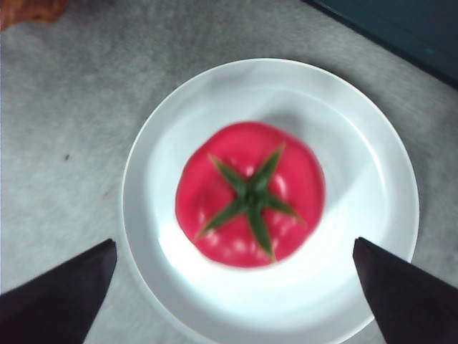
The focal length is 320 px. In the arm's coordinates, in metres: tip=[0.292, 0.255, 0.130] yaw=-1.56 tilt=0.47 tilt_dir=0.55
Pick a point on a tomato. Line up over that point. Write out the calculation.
Tomato: at (250, 200)
Spot straight below the gripper: (254, 234)
Offset right in the image ≈ -0.002 m
Offset up in the image ≈ 0.017 m
Image right, in the arm's axes = (cos(yaw), sin(yaw)) = (cos(-1.56), sin(-1.56)) = (0.011, -1.000)
Image up, in the arm's axes = (-sin(yaw), cos(yaw)) = (1.000, 0.011)
Move = offset right × image right + offset up × image up = -0.002 × (0.011, -1.000) + 0.017 × (1.000, 0.011) = (0.017, 0.002) m
Target = tip + move = (0.292, 0.255) + (0.017, 0.002) = (0.309, 0.257) m
Distance to move = √(0.017² + 0.002²) = 0.017 m
Lined up already (within 0.02 m)? 0.017 < 0.02, so yes
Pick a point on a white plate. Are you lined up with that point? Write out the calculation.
White plate: at (305, 299)
Spot straight below the gripper: (254, 234)
Offset right in the image ≈ 0.022 m
Offset up in the image ≈ -0.051 m
Image right, in the arm's axes = (cos(yaw), sin(yaw)) = (cos(-1.56), sin(-1.56)) = (0.011, -1.000)
Image up, in the arm's axes = (-sin(yaw), cos(yaw)) = (1.000, 0.011)
Move = offset right × image right + offset up × image up = 0.022 × (0.011, -1.000) + (-0.051) × (1.000, 0.011) = (-0.051, -0.023) m
Target = tip + move = (0.292, 0.255) + (-0.051, -0.023) = (0.241, 0.232) m
Distance to move = √((-0.051)² + (-0.023)²) = 0.056 m
Lined up (within 0.02 m)? 0.056 ≥ 0.02, so no
